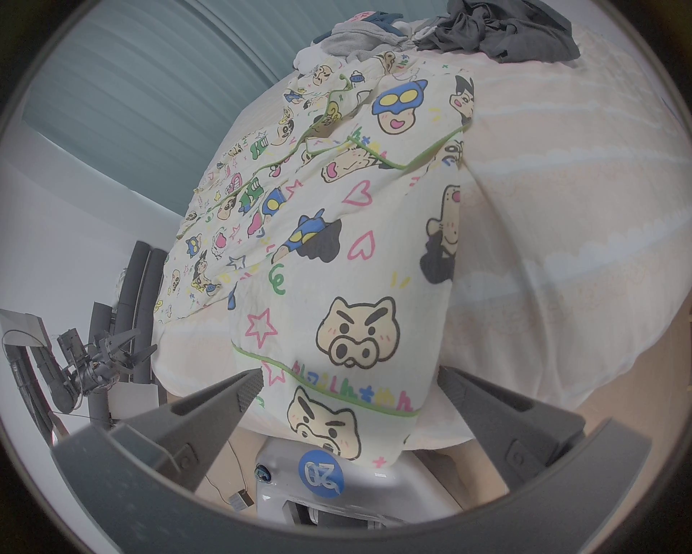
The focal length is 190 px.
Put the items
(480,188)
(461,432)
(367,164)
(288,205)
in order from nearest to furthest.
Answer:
(461,432)
(480,188)
(367,164)
(288,205)

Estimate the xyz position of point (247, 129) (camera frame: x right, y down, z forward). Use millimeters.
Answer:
(-324, -486, 471)

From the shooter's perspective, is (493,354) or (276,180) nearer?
(493,354)

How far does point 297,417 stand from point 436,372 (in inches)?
3.54

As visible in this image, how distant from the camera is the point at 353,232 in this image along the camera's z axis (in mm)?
113

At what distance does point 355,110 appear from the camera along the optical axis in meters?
0.170

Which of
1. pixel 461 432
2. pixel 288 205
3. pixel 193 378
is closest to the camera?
pixel 461 432

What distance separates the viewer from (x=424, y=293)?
89 mm

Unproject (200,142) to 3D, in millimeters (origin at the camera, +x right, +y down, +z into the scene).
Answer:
(-1174, -1083, 1051)

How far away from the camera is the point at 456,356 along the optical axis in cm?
7.9

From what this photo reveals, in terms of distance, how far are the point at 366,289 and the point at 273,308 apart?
7.2 centimetres

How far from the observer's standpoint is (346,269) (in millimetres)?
109

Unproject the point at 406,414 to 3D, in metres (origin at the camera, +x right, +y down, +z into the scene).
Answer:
(0.031, 0.070, 0.079)

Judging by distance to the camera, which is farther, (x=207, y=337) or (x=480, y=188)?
(x=207, y=337)

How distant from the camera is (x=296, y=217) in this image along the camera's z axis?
0.140 m

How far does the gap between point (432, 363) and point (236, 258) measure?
19.4 cm

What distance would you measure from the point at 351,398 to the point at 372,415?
14mm

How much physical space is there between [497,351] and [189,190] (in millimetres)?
2264

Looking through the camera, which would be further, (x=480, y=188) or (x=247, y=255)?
(x=247, y=255)

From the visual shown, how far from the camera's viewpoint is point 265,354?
123mm

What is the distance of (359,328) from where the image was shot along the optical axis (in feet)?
0.325

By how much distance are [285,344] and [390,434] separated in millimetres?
83

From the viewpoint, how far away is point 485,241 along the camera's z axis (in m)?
0.085
